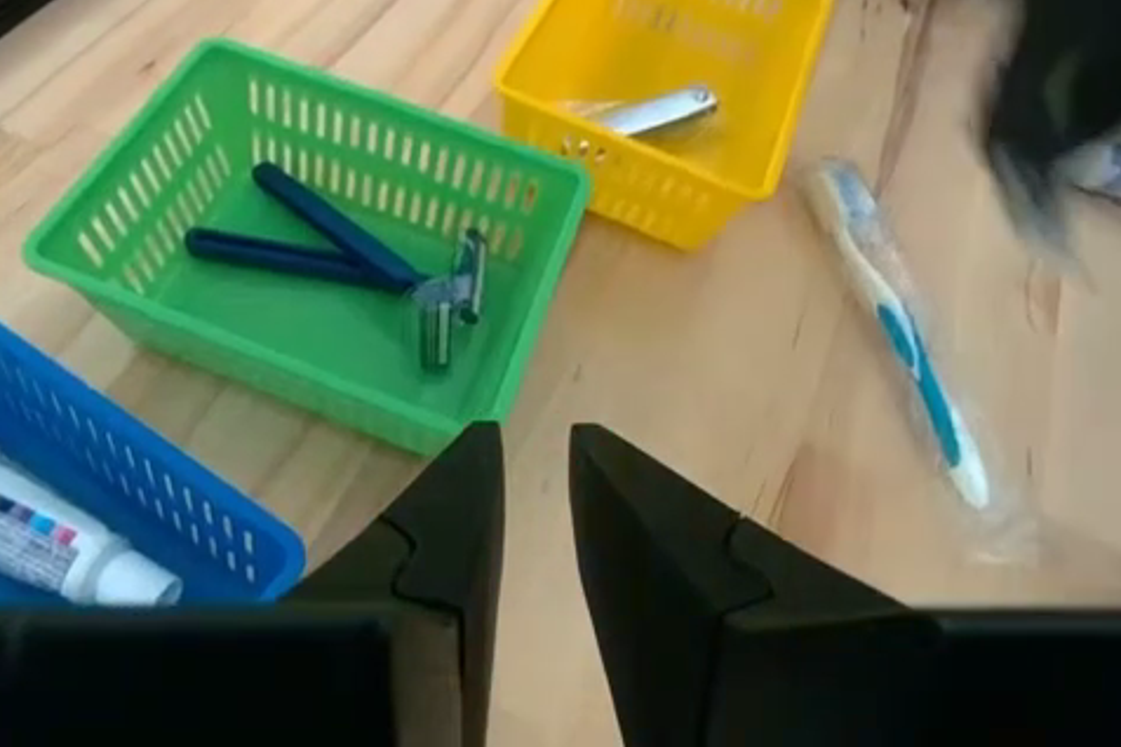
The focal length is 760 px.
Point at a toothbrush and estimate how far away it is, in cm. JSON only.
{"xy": [842, 203], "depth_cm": 35.0}
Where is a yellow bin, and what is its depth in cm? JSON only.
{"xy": [675, 10], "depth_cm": 38.2}
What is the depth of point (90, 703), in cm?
3.6
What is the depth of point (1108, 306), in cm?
34.7
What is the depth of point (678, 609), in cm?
6.5
